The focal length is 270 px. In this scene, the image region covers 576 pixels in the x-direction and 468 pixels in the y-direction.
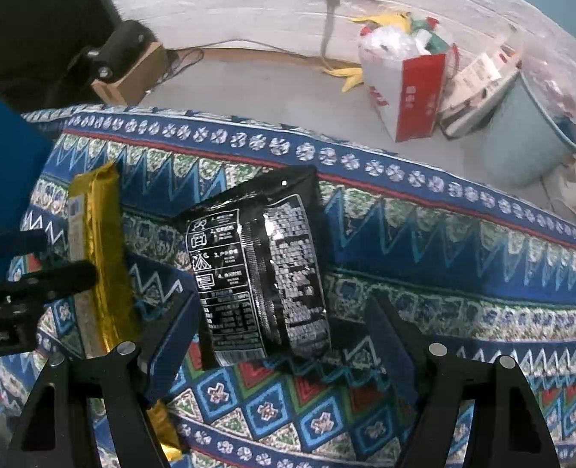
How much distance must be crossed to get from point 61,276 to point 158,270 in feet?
0.234

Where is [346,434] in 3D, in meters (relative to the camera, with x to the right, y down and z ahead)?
(0.039, 0.131, 0.133)

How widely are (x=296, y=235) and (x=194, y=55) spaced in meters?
0.900

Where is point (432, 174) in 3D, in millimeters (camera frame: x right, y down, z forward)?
(90, -36, 144)

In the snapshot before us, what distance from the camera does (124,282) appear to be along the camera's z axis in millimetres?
155

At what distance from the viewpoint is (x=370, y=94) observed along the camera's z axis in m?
0.516

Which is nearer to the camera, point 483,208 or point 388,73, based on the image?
point 483,208

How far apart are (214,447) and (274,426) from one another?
0.156ft

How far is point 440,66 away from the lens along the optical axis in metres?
0.362

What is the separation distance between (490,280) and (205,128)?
0.719 ft

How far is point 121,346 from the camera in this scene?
7.0 cm

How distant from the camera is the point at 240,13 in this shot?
536 mm

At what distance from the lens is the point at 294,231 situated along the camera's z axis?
0.443 feet

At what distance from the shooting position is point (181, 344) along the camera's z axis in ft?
0.284

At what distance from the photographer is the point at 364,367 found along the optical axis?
0.144 m

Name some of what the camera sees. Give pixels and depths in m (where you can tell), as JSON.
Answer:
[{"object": "light blue bucket", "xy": [522, 139]}, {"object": "black snack pouch", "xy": [265, 276], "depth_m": 0.132}, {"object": "cardboard box", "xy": [132, 74], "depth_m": 0.606}]

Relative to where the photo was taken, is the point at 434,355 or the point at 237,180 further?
the point at 237,180
